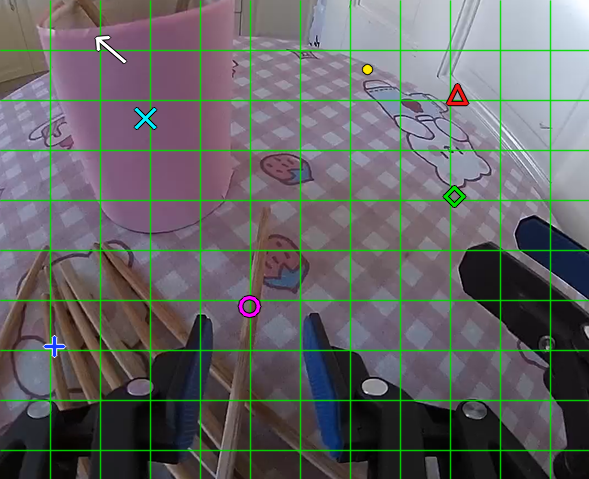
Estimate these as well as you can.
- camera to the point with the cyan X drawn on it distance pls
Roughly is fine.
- 109 millimetres
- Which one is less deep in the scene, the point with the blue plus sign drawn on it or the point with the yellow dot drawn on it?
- The point with the blue plus sign drawn on it
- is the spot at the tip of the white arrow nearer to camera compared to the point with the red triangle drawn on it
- Yes
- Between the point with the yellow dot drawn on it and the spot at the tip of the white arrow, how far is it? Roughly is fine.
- 285 millimetres
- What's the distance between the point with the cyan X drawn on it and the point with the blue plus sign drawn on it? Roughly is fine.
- 107 millimetres
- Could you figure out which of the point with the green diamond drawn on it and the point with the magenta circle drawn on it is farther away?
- The point with the green diamond drawn on it
